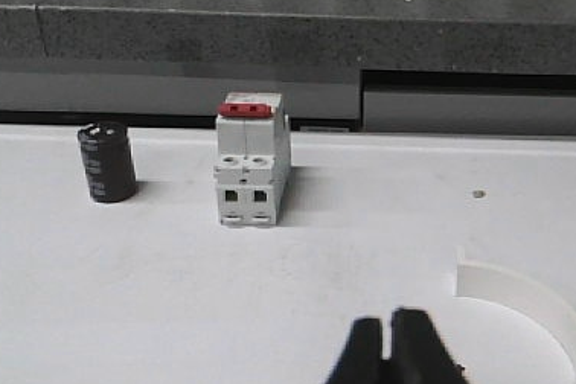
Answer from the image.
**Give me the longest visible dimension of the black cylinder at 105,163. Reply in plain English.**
About 5.3cm, I think.

